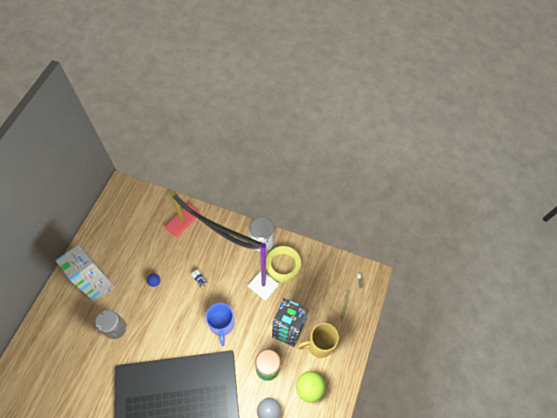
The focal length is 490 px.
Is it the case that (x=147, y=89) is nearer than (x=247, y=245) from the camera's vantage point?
No

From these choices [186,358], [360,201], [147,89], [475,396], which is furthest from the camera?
[147,89]

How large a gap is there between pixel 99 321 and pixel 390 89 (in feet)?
6.58

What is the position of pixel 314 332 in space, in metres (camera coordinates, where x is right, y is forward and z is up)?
(0.102, 1.381, -0.346)

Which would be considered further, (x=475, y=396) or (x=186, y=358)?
(x=475, y=396)

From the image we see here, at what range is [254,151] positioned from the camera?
98.41 inches

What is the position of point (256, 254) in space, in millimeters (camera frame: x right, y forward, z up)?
(-67, 1521, -139)

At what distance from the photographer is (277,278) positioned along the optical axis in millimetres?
1463

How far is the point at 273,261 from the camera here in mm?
1511

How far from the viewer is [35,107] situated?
1176mm

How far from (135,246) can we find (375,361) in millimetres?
1131

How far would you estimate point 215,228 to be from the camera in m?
1.36

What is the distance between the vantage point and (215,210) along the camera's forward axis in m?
1.58

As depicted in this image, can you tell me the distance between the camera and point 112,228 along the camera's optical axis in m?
1.55

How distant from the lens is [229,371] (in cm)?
135.6

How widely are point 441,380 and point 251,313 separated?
3.418 feet

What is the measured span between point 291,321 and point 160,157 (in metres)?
1.48
